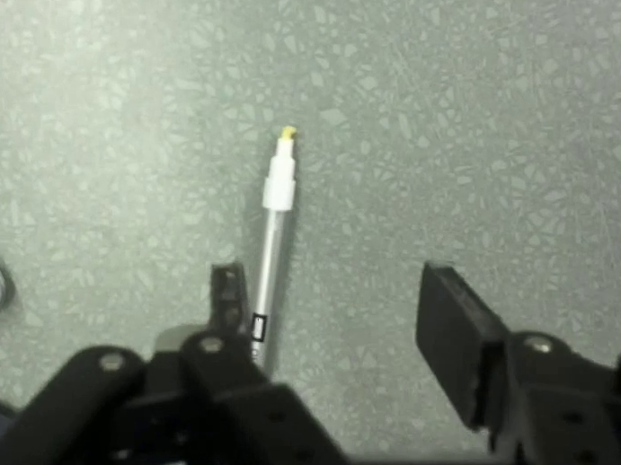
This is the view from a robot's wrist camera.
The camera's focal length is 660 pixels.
Distance of the pen located at (274, 236) from the lens (centimetres)? Round it.
Answer:
25 centimetres
Work out how far pixel (137, 394) is from the camera's viewpoint. Report lengths in centimetres. Round it.
Answer:
11 centimetres
Depth of pixel (312, 447) from the viewer (centimetres)? Round it.
Answer:
9 centimetres
How far does the camera sit from pixel (455, 337) (centimetres)? Round it.
Answer:
15 centimetres
Estimate how far from the lens pixel (137, 223) is. Report lengths in centimetres. Round it.
Answer:
25 centimetres
Pixel (456, 385) vs pixel (10, 413): is the first one nearer the camera? Return a boolean.
Answer:
true
